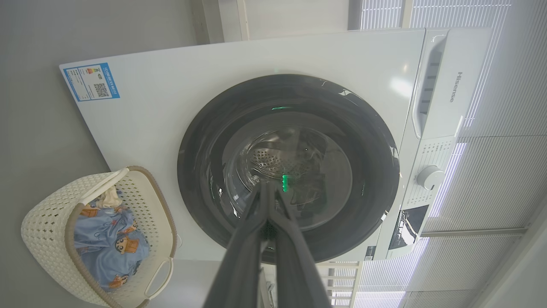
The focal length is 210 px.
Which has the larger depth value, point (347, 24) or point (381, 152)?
point (347, 24)

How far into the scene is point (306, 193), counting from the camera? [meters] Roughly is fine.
0.55 metres

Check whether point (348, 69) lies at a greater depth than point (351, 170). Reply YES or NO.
NO

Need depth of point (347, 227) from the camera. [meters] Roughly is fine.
0.52 metres

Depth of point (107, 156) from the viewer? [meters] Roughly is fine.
0.49 metres

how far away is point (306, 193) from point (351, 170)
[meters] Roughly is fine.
0.13 metres

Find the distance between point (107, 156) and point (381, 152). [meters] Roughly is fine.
0.62 metres

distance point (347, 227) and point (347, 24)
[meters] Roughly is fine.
1.12 metres

